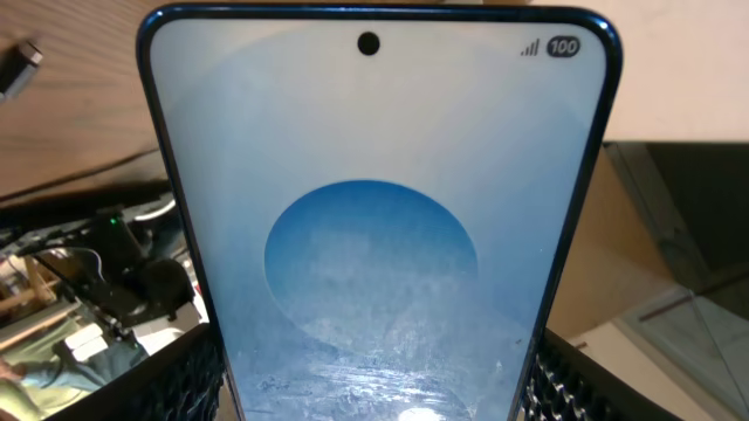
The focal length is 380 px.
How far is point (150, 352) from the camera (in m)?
0.434
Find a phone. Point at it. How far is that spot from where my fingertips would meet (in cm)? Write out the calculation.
Where the fingertips would meet: at (373, 345), depth: about 9.5 cm
Phone: at (380, 132), depth: about 6.6 cm
Forward = object depth - fingertip depth = 6.6 - 9.5 = -2.9 cm
Right of the fingertips: about 0.2 cm
Down from the fingertips: about -4.7 cm
Straight-line distance = sqrt(forward^2 + right^2 + down^2) = sqrt((-2.9)^2 + 0.2^2 + (-4.7)^2) = 5.5 cm
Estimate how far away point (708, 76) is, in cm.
50.6
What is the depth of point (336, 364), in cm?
9.0
